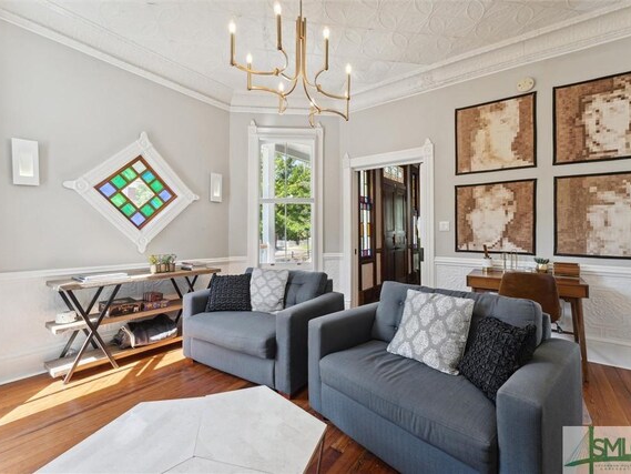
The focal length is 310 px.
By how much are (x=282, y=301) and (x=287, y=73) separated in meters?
2.73

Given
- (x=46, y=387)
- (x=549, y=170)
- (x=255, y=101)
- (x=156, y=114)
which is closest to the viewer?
(x=46, y=387)

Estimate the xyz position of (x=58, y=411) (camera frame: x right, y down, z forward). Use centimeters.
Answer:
(-171, 116, 208)

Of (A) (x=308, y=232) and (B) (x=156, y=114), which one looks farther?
(A) (x=308, y=232)

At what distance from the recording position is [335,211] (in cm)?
437

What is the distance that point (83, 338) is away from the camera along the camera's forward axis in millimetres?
2952

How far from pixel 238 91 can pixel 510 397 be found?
4.28 meters

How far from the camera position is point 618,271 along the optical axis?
2.63m

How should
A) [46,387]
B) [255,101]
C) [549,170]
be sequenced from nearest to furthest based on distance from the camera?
1. [46,387]
2. [549,170]
3. [255,101]

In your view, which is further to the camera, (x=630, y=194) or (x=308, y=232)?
(x=308, y=232)

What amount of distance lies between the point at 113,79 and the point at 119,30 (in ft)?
1.46

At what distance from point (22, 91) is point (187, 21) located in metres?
1.45

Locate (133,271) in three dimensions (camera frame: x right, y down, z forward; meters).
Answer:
(-1.86, 0.35, 3.19)

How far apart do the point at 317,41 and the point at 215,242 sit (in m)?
2.60

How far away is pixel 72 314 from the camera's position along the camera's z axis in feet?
8.47

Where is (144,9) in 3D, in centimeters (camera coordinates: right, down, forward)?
(-143, -191, 262)

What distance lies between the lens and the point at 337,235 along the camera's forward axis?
4366 millimetres

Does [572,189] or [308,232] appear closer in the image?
[572,189]

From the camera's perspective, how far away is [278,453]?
43.3 inches

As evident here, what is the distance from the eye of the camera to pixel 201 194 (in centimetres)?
390

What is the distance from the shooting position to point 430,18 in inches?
105

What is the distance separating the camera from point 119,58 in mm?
3118

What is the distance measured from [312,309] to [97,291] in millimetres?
1984
